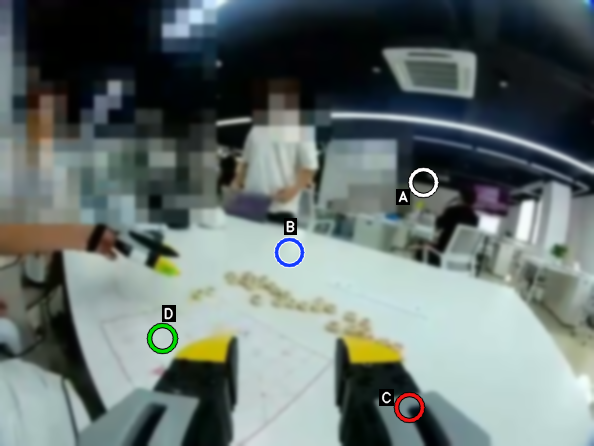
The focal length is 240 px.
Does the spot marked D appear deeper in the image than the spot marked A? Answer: No
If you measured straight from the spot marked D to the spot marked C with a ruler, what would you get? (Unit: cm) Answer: About 34.7 centimetres.
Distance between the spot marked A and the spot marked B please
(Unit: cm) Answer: About 534.3 centimetres, straight-line.
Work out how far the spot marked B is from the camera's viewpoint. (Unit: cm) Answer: I'd say 87.2 centimetres.
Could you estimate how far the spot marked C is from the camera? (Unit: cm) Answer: About 4.8 centimetres.
